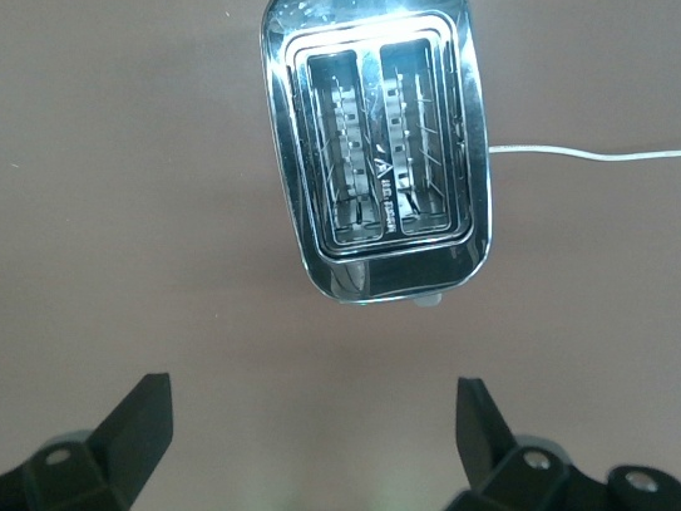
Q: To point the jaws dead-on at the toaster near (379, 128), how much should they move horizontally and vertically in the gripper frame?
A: Shift it 34 mm right and 98 mm up.
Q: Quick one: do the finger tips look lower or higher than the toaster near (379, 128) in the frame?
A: In the frame, the finger tips appear lower than the toaster near (379, 128).
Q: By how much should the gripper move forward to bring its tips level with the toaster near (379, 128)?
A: The toaster near (379, 128): 208 mm.
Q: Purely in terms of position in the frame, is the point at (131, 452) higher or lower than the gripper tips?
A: In the frame, the point at (131, 452) appears lower than the gripper tips.
